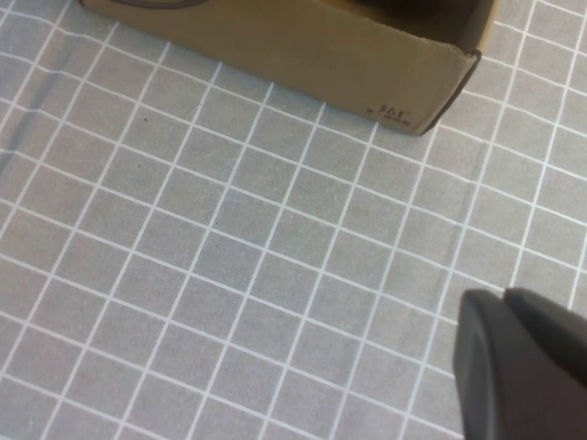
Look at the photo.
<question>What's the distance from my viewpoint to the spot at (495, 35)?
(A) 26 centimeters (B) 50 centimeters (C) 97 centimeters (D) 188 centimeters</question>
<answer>B</answer>
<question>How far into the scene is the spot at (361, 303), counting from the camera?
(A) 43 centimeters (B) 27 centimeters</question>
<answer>A</answer>
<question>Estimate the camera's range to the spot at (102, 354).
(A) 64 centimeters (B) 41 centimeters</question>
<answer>B</answer>
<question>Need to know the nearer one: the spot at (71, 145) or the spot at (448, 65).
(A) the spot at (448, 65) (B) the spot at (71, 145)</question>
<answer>A</answer>
